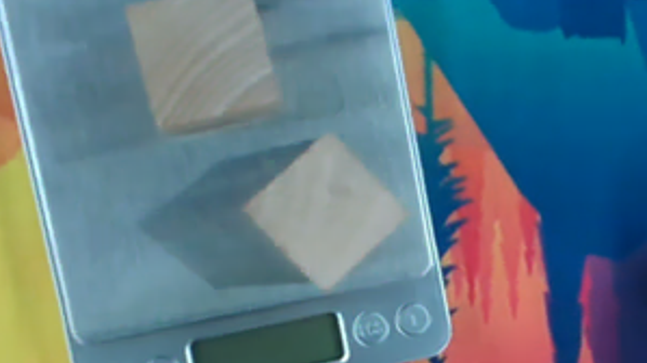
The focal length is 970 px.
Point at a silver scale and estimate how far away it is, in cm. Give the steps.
Pixel: (200, 323)
Endpoints: (37, 202), (411, 131)
Span in pixels = √((411 - 37)² + (202 - 131)²) = 381 px
Actual span ≈ 10.4 cm
Depth = focal length · actual span / span in pixels = 970 · 10.4 / 381 = 26.5 cm
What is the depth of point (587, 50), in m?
0.296
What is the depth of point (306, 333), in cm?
27.8
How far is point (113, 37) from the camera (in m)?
0.263
